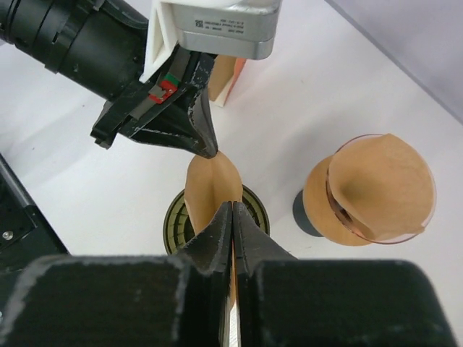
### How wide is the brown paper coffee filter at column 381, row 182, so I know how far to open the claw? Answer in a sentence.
It measures about 4.2 inches.

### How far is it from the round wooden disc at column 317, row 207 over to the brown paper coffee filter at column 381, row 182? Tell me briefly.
Straight line: 3.1 inches.

